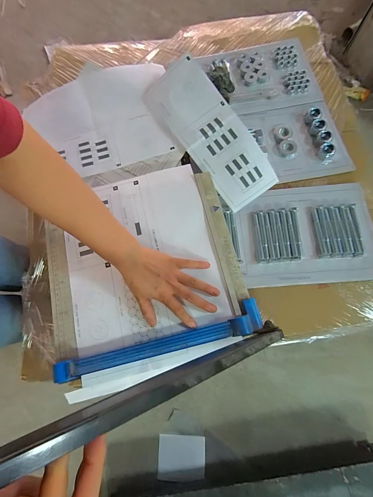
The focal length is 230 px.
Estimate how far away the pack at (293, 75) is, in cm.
63.8
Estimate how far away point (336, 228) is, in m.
0.497
